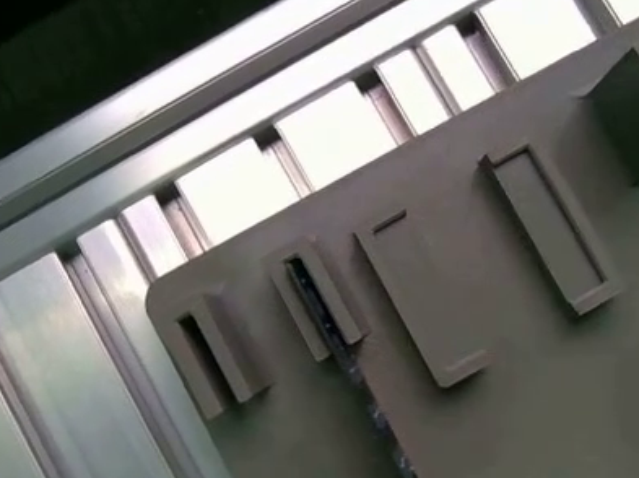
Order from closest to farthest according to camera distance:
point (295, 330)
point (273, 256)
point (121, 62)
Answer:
point (273, 256), point (295, 330), point (121, 62)

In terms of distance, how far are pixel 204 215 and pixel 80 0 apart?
102.7cm

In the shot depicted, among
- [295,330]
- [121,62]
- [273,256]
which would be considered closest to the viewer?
[273,256]

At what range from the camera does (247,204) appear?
0.727 ft

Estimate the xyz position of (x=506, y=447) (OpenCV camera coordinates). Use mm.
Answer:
(60, 67, 200)

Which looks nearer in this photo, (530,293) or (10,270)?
(530,293)

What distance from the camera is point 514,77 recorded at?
22.1cm

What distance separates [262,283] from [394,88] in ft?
0.26

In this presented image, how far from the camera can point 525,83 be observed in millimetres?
215

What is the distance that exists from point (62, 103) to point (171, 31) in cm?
21.4

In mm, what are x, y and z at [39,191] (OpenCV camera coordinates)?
(-97, -16, 227)

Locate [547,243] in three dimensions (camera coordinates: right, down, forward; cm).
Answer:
(7.0, 0.1, 19.7)

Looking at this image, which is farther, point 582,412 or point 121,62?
point 121,62

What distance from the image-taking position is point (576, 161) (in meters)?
0.21

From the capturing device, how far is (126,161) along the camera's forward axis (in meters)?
0.23

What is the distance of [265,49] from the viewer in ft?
0.75

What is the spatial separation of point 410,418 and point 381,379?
1.6cm

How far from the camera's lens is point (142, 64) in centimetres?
108.7

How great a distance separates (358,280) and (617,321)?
8.4 cm

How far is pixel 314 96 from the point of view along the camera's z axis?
226mm

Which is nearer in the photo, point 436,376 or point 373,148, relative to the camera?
point 436,376

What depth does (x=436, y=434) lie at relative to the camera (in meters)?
0.20

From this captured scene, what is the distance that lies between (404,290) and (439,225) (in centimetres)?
2.7
